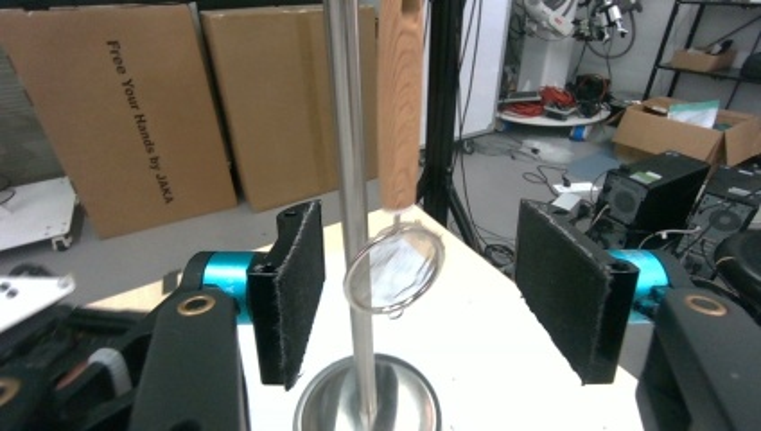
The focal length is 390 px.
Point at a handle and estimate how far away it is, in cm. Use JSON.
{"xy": [401, 38], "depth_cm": 15.8}
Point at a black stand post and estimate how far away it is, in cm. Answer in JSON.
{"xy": [437, 193], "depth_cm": 147.7}
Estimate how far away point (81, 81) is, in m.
1.427
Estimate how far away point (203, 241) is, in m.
1.740
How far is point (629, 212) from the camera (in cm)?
148.4
